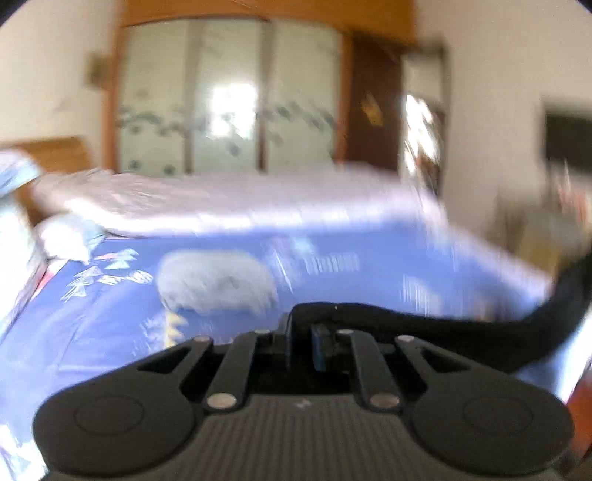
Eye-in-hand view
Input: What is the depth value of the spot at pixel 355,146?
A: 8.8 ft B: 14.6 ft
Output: A
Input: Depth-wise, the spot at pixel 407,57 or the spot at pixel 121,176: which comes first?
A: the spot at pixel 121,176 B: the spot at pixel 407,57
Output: A
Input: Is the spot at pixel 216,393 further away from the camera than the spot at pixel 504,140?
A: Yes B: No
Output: B
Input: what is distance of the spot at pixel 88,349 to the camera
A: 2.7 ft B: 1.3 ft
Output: B
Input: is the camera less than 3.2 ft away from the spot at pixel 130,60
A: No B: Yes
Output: A
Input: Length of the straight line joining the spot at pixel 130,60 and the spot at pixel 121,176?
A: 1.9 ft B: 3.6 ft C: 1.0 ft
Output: B
